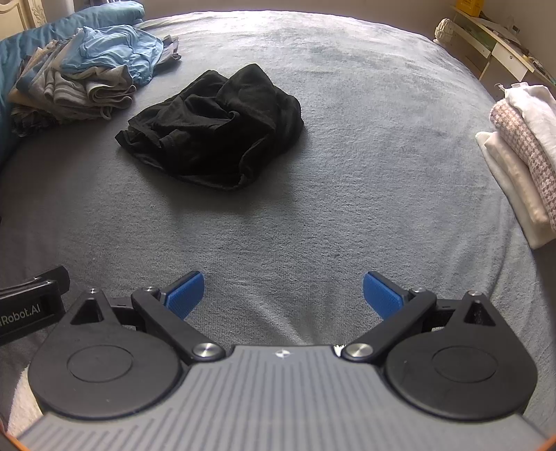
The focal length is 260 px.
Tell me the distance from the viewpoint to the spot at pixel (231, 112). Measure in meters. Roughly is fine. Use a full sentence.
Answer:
Along the camera's viewing axis, the spot at pixel (231, 112) is 0.39 m out.
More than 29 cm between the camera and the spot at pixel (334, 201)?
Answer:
yep
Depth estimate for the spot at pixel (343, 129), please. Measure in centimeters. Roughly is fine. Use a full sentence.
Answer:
The camera sees the spot at pixel (343, 129) at a depth of 44 cm.
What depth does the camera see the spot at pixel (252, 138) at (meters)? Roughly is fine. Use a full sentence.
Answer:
In camera coordinates, the spot at pixel (252, 138) has a depth of 0.37 m.
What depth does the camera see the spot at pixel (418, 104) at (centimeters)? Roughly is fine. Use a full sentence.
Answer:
The spot at pixel (418, 104) sits 51 cm from the camera.
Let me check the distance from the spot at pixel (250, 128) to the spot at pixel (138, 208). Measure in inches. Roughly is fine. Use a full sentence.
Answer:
The 3D distance between the spot at pixel (250, 128) and the spot at pixel (138, 208) comes to 8 in.
